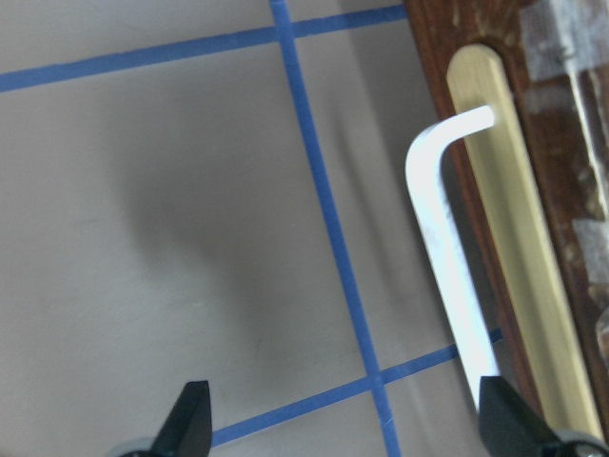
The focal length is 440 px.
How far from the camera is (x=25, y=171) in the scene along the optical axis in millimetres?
252

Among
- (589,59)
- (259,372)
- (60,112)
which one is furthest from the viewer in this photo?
(259,372)

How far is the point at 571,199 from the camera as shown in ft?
0.470

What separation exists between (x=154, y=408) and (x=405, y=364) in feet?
0.557

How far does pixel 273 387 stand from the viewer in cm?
29.1

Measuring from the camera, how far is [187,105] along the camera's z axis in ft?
0.888

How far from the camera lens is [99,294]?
264mm

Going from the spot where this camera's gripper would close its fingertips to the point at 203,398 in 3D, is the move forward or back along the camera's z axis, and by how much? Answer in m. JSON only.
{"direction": "back", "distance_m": 0.024}

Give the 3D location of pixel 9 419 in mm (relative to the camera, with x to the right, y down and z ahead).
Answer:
(-174, 110, 256)

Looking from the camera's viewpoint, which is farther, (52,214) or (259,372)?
(259,372)

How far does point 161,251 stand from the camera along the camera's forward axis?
27.1 centimetres

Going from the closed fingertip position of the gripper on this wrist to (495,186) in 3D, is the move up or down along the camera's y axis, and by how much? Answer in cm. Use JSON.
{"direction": "up", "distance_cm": 7.5}

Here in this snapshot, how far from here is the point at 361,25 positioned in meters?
0.294

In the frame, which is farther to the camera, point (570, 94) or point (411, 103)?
point (411, 103)

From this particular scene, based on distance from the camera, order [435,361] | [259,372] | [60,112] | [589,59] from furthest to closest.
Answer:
[435,361], [259,372], [60,112], [589,59]

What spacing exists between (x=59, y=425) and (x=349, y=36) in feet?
0.994

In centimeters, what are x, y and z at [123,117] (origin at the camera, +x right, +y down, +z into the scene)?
(-10.9, -6.7, 26.2)

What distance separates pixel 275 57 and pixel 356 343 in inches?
7.74

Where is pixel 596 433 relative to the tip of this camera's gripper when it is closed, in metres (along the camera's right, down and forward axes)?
(0.100, 0.022, 0.010)

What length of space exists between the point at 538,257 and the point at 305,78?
185mm

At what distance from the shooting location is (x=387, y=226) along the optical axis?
0.999ft

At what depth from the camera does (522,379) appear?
20.9cm

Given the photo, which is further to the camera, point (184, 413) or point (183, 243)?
point (183, 243)

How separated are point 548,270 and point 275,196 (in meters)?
0.169

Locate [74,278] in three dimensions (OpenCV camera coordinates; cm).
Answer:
(-13.7, 2.8, 26.1)

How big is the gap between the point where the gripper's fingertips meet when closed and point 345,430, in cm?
16.6

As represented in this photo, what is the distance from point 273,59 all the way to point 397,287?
173 mm
